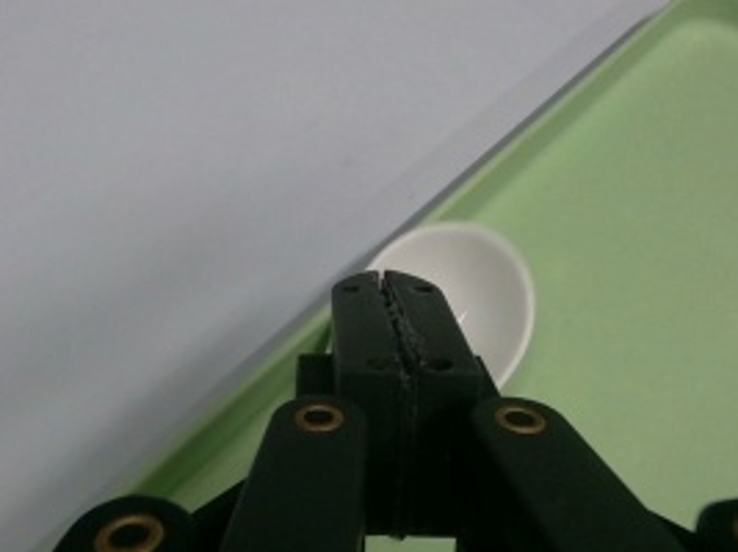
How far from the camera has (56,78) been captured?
187mm

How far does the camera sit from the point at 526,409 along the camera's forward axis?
0.08 metres

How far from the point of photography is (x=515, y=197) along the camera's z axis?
19.8cm

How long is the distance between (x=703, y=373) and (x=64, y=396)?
17.2cm

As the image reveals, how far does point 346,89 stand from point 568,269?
0.316 ft

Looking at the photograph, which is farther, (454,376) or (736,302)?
(736,302)

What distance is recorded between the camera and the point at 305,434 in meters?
0.07

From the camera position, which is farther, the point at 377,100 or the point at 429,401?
the point at 377,100

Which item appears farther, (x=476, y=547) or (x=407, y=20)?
(x=407, y=20)

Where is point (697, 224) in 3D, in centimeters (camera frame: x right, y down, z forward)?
(10.9, -1.7, 20.6)

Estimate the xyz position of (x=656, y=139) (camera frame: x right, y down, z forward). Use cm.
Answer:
(10.4, -5.0, 22.5)

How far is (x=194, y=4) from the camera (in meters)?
0.22

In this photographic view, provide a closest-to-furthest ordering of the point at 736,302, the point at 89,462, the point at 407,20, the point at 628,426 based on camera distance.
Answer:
the point at 89,462, the point at 628,426, the point at 736,302, the point at 407,20

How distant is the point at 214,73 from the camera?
0.662 ft

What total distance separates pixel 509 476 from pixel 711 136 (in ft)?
0.70

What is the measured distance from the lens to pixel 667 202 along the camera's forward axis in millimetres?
209

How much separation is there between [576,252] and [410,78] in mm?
87

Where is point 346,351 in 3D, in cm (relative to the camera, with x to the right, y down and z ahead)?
(-0.3, 1.1, 8.3)

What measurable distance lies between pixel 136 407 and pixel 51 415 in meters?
0.02

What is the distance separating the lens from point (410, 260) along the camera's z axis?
0.17 m

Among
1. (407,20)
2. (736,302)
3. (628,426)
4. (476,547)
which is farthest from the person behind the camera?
(407,20)

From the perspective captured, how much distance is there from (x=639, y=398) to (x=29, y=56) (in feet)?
0.70

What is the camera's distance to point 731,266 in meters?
0.20
